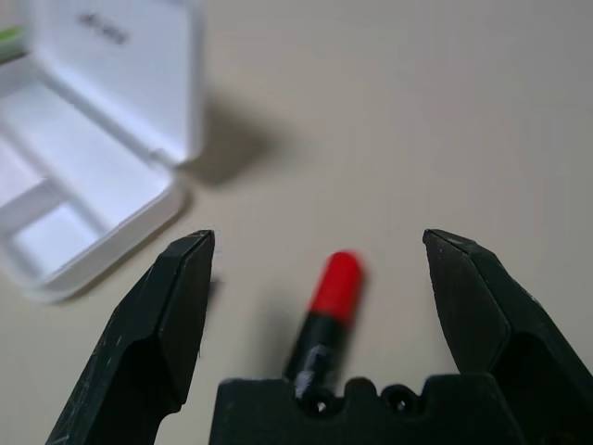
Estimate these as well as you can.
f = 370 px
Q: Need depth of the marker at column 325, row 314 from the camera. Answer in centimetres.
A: 14.0
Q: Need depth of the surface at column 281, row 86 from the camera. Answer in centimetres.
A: 25.5
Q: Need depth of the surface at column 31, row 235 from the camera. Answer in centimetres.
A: 18.5
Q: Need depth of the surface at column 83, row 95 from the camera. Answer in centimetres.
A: 23.9
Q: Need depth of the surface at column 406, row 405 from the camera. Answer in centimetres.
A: 6.1
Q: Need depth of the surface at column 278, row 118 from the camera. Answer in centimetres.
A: 23.4
